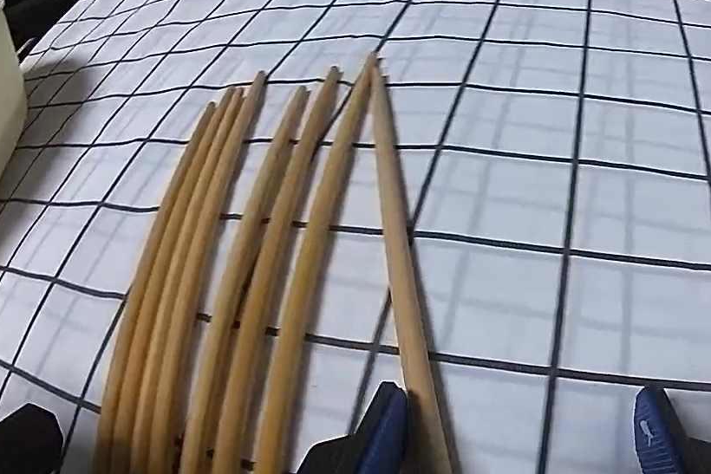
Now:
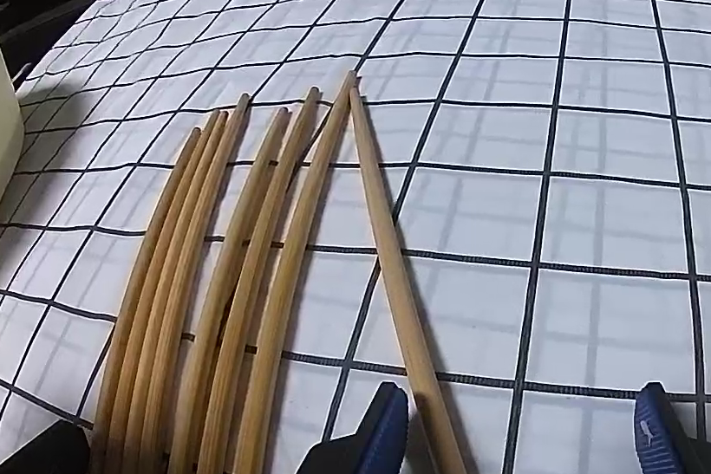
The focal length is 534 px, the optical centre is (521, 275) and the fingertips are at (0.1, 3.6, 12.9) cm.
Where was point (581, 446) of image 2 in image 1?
[616, 434]
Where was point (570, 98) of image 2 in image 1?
[597, 87]
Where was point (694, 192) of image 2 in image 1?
out of view
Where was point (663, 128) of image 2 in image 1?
[689, 121]
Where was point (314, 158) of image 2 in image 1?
[335, 137]
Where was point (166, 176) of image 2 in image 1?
[180, 151]
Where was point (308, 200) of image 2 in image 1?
[330, 180]
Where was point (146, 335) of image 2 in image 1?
[159, 315]
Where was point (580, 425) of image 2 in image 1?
[615, 413]
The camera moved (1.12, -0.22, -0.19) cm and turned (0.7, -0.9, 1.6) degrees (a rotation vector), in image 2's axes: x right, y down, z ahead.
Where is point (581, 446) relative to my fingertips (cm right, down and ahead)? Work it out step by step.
Same point in image 1: (616, 434)
Lens distortion: small
Corrected for the turn = (616, 434) rotated by (-0.7, 0.9, -1.6) degrees = (630, 439)
Shift in x = 630 − 581 = 49 px
Pixels from centre = 630 − 521 = 109 px
Depth = (focal length × move right − pixels from centre × move ahead) ÷ shift = (534 × 1.12 − 109 × (-0.19)) ÷ 49 = (598.08 − (-20.71)) ÷ 49 = 618.79 ÷ 49 = 12.6 cm
Right of the camera ≈ 1.5 cm
Down from the camera ≈ 4.2 cm
Offset = (right, down, depth) − fingertips = (1.5, 4.2, 12.6) − (0.1, 3.6, 12.9) = (1.4, 0.6, -0.3) cm
If I closed now, would that point be between the fingertips? yes
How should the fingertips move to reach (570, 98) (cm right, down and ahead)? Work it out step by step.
Same point in image 1: (597, 87)
Lens distortion: small
Corrected for the turn = (597, 87) rotated by (-0.7, 0.9, -1.6) degrees = (600, 92)
Shift in x = 600 − 570 = 30 px
Pixels from centre = 600 − 521 = 79 px
Depth = (focal length × move right − pixels from centre × move ahead) ÷ shift = (534 × 1.12 − 79 × (-0.19)) ÷ 30 = (598.08 − (-15.01)) ÷ 30 = 613.09 ÷ 30 = 20.4 cm
Right of the camera ≈ 2.0 cm
Down from the camera ≈ -7.1 cm
Offset = (right, down, depth) − fingertips = (2.0, -7.1, 20.4) − (0.1, 3.6, 12.9) = (1.9, -10.7, 7.5) cm
If I closed now, would that point be between the fingertips? no
